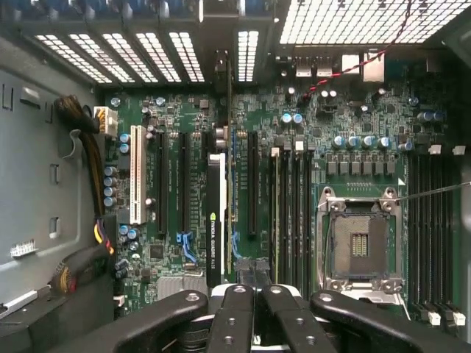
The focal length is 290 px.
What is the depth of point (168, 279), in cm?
25.6
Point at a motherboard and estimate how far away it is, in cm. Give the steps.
Pixel: (283, 193)
Endpoints: (116, 214), (452, 193)
Size in the image = √((452 − 116)² + (214 − 193)²) = 337 px
True size ≈ 30.2 cm
Distance from the camera = focal length × true size ÷ size in the image = 290 × 30.2 ÷ 337 = 26.0 cm
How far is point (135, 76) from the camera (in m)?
0.238
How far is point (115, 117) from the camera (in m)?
0.259
